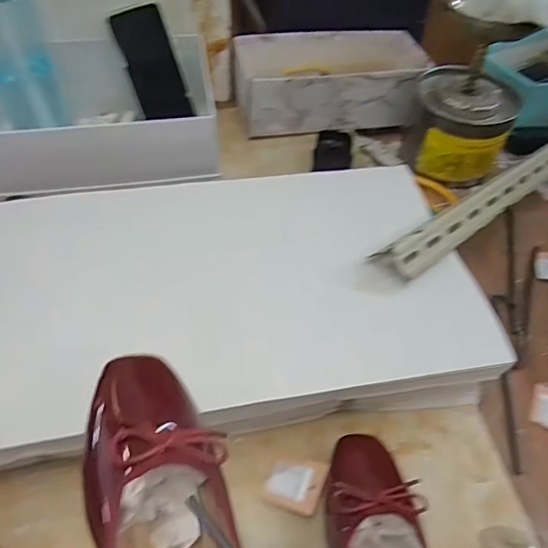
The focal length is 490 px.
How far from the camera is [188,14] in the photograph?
0.639 metres

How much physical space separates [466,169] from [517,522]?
446 mm

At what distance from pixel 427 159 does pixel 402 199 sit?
7.17 inches

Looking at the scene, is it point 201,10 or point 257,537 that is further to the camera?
point 201,10

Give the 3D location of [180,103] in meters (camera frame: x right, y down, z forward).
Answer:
(-0.130, -0.237, 0.684)

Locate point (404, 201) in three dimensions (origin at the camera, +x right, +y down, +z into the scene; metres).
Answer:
(0.143, -0.080, 0.540)

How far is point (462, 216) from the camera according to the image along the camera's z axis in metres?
0.506

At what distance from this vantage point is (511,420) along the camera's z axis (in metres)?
0.486

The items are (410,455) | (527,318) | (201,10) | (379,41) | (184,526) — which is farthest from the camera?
(379,41)

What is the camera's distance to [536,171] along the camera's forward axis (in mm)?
601

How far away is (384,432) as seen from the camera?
454mm

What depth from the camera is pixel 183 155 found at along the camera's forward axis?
0.624 metres

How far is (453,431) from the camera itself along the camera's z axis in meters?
0.464

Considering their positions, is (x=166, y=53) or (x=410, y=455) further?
(x=166, y=53)

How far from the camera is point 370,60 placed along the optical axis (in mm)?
760

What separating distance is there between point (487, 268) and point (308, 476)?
14.02 inches

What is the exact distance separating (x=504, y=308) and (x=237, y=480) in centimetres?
36.4

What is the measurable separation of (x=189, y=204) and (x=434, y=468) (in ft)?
1.171

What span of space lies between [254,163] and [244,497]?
1.426ft

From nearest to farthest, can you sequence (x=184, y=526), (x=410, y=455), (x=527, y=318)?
(x=184, y=526), (x=410, y=455), (x=527, y=318)

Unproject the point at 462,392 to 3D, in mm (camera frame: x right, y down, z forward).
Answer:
(188, 118, 490)

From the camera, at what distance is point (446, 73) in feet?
2.216

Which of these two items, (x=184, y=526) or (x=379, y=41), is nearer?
(x=184, y=526)
